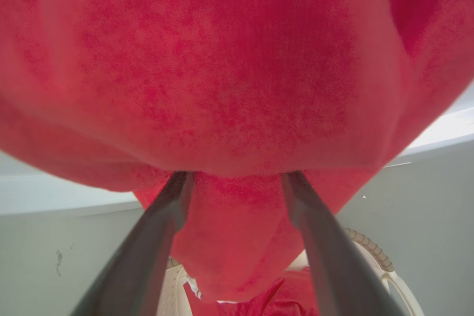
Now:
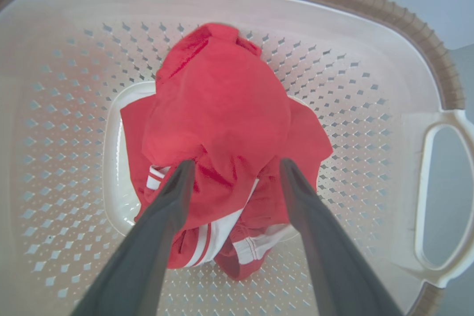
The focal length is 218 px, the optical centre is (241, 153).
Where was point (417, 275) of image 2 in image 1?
out of view
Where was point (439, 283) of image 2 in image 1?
out of view
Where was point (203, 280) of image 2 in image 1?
out of view
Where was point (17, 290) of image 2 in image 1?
out of view
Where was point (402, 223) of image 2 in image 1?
out of view
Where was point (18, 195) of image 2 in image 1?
out of view
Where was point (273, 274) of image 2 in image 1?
out of view
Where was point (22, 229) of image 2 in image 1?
out of view
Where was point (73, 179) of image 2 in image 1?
out of view
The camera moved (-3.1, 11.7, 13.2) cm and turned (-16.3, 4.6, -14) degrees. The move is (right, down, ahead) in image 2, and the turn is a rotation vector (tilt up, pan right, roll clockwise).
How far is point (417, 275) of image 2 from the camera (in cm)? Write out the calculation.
In image 1: out of view, so can't triangulate
Depth ≈ 15.1 cm
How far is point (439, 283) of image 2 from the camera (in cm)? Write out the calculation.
In image 1: out of view, so can't triangulate
Depth ≈ 13.7 cm
